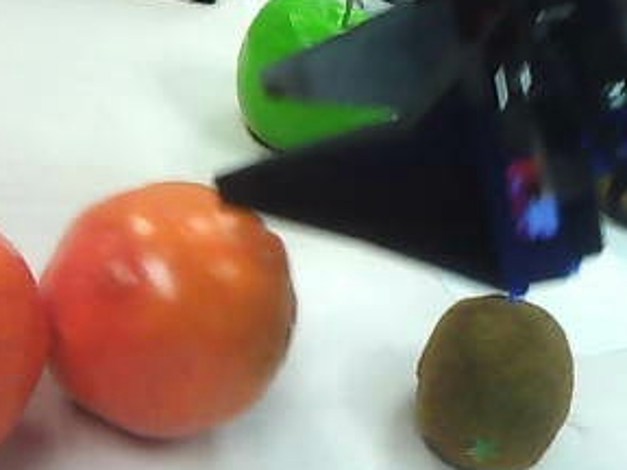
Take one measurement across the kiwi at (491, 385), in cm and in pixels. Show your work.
Actual span ≈ 5.5 cm
Opposite edges: (419, 385), (571, 385)
Apparent span = 571 - 419 = 152 px
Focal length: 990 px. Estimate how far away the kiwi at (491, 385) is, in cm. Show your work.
Distance = focal length · actual span / apparent span = 990 · 5.5 / 152 = 35.8 cm
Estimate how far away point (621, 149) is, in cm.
27.8
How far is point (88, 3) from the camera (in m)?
0.512
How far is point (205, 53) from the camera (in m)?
0.524
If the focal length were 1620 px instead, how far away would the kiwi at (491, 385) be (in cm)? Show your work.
Distance = focal length · actual span / apparent span = 1620 · 5.5 / 152 = 58.6 cm
